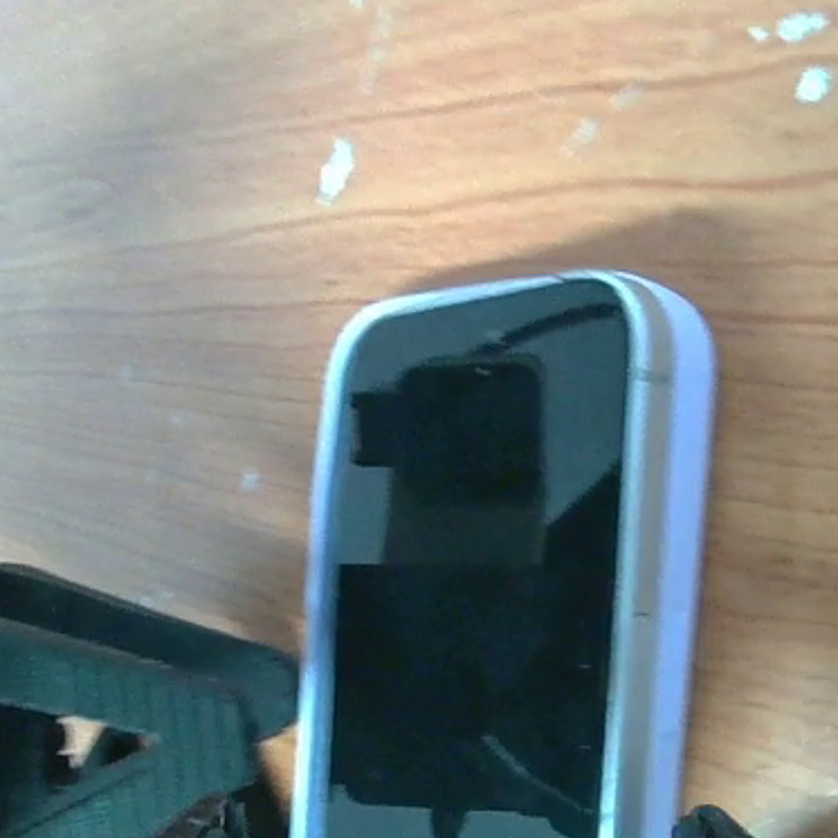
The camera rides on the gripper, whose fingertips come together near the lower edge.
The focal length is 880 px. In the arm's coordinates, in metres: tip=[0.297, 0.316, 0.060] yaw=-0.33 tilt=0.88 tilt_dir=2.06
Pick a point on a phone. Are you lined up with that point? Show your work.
Phone: at (472, 720)
Going straight down, the gripper lands at: (620, 785)
Gap right in the picture ≈ -0.028 m
Gap up in the picture ≈ 0.006 m
Picture right, in the arm's axes = (cos(yaw), sin(yaw)) = (cos(-0.33), sin(-0.33)) = (0.946, -0.324)
Picture up, in the arm's axes = (-sin(yaw), cos(yaw)) = (0.324, 0.946)
Move = gap right · picture right + gap up · picture up = -0.028 · (0.946, -0.324) + 0.006 · (0.324, 0.946) = (-0.025, 0.015) m
Target = tip + move = (0.297, 0.316) + (-0.025, 0.015) = (0.272, 0.331) m
Length of the move = √((-0.025)² + 0.015²) = 0.029 m
Lined up (within 0.02 m)? 0.029 ≥ 0.02, so no
